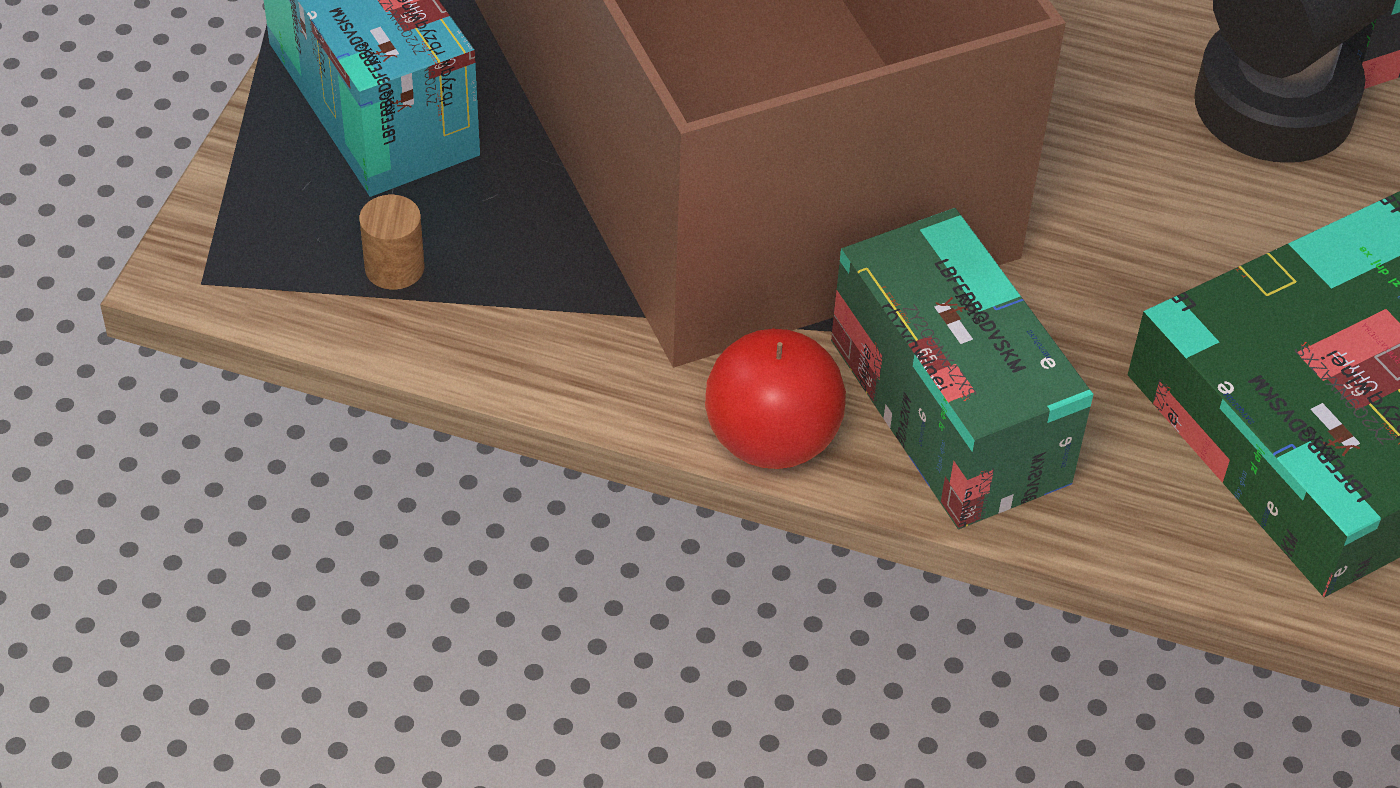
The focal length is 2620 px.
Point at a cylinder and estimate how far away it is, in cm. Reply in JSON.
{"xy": [392, 241], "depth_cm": 133.1}
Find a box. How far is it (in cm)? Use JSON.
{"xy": [382, 82], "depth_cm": 134.2}
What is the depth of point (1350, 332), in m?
1.29
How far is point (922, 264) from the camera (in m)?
1.28
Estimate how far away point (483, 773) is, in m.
2.12
